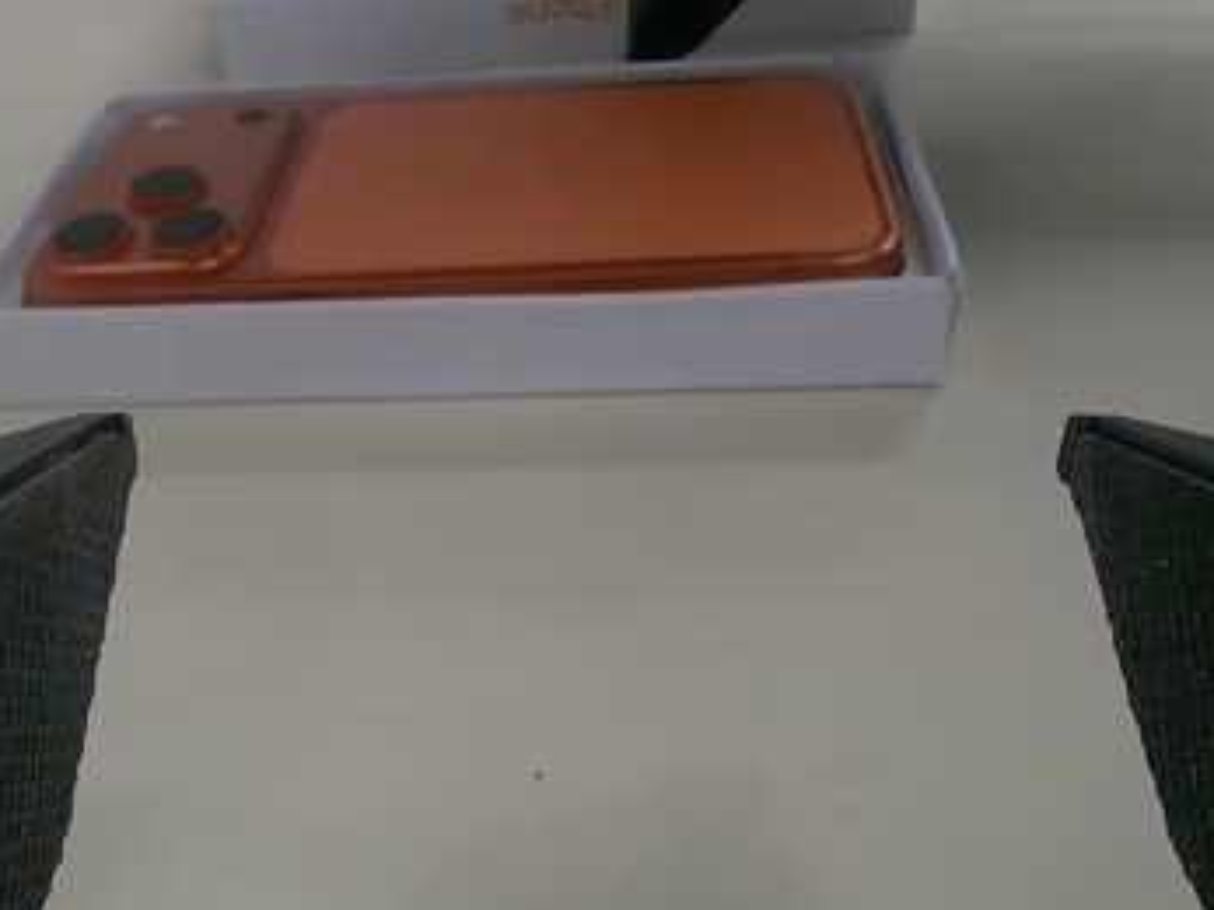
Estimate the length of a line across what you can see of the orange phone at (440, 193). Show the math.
Actual size ≈ 15.6 cm
Endpoints: (61, 210), (889, 175)
Size in pixels = √((889 − 61)² + (210 − 175)²) = 829 px
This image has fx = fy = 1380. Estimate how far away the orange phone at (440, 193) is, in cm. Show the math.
Depth = focal length × actual size / size in pixels = 1380 × 15.6 / 829 = 26.0 cm
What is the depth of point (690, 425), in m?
0.231
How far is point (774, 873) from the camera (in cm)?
15.7
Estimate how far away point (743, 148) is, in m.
0.263
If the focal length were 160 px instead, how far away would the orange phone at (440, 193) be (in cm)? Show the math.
Depth = focal length × actual size / size in pixels = 160 × 15.6 / 829 = 3.0 cm
